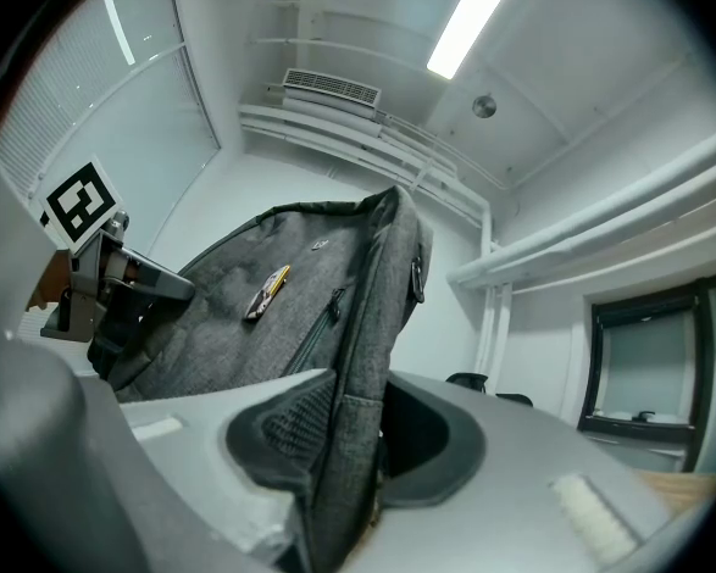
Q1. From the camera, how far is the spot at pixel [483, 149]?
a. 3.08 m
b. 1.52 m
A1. b

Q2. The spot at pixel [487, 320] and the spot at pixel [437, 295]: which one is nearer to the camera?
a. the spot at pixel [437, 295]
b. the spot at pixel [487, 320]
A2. b

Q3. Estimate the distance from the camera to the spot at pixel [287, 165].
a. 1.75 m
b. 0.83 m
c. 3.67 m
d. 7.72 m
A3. a

